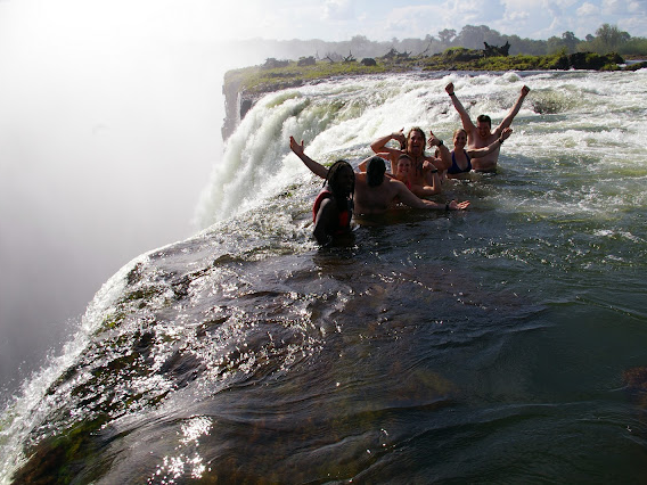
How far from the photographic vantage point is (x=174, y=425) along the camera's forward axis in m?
2.65

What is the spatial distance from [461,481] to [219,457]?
1227 mm

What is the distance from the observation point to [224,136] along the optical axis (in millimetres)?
41631

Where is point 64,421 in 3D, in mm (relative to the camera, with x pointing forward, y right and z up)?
(2809, -1571, -1089)

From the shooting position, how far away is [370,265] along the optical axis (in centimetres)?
478

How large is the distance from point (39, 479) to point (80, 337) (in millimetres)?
1816

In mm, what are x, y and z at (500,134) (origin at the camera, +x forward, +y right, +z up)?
(8271, 3270, 1986)

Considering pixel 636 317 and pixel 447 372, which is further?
pixel 636 317

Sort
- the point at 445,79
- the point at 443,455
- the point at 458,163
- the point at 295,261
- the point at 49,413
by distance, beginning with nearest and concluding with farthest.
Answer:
the point at 443,455
the point at 49,413
the point at 295,261
the point at 458,163
the point at 445,79

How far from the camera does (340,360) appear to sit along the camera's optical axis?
3.18 meters

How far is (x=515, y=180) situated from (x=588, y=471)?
626 cm

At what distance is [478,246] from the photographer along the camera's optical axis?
513 cm

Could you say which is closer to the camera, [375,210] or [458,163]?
[375,210]

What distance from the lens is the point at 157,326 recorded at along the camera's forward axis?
379cm

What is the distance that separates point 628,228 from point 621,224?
0.39 ft

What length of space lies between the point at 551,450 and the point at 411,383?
86 centimetres

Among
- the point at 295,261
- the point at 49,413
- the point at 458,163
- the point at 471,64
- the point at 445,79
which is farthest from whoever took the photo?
the point at 471,64

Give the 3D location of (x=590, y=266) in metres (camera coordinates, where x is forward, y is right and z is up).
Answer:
(4.43, 2.66, -0.24)

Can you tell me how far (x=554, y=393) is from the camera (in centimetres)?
272

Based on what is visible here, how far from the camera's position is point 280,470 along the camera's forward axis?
2270 millimetres

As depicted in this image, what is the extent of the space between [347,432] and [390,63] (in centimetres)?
4956

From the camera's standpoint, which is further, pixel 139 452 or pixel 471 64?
pixel 471 64

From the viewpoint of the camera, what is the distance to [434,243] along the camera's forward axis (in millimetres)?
5331
